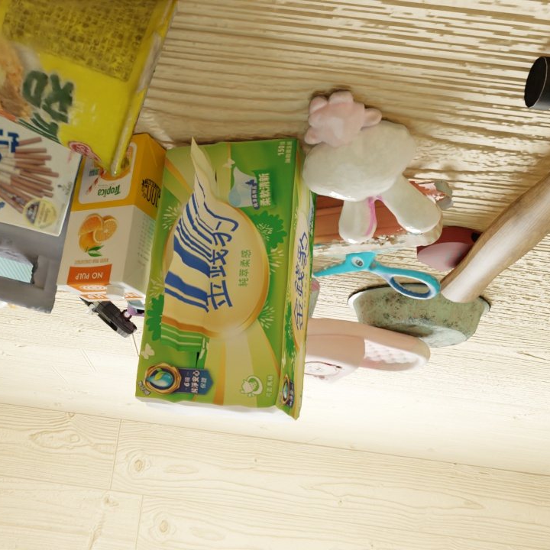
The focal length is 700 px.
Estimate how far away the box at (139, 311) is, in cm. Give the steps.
Opposite edges: (125, 316), (319, 290)
True size: about 22.6 cm
Apparent size = sqrt((319 - 125)^2 + (316 - 290)^2) = 196 px
Distance = focal length * true size / apparent size = 700 * 22.6 / 196 = 80.7 cm
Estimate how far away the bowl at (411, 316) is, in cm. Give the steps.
Opposite edges: (349, 297), (486, 312)
True size: about 15.9 cm
Apparent size = sqrt((486 - 349)^2 + (312 - 297)^2) = 138 px
Distance = focal length * true size / apparent size = 700 * 15.9 / 138 = 80.7 cm
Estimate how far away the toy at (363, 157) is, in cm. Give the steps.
Opposite edges: (349, 91), (349, 242)
True size: about 10.1 cm
Apparent size = 242 - 91 = 151 px
Distance = focal length * true size / apparent size = 700 * 10.1 / 151 = 46.8 cm
